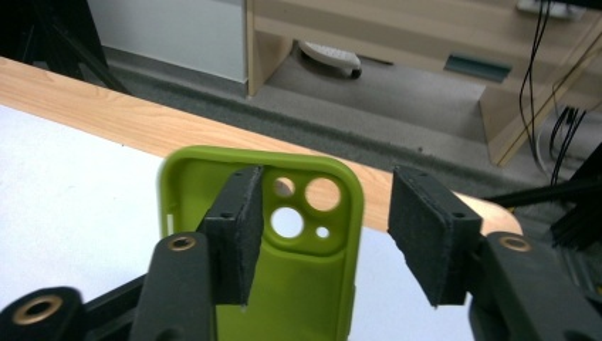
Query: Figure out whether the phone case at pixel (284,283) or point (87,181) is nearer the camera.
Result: Pretty sure it's the phone case at pixel (284,283).
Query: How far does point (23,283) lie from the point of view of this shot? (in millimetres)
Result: Its depth is about 202 mm.
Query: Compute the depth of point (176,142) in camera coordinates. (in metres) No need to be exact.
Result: That's 0.34 m.
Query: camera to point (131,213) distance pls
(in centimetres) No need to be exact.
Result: Looks like 25 cm.
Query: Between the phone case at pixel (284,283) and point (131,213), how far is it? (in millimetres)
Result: About 181 mm, straight-line.
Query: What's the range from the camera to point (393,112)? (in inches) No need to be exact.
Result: Approximately 63 in.
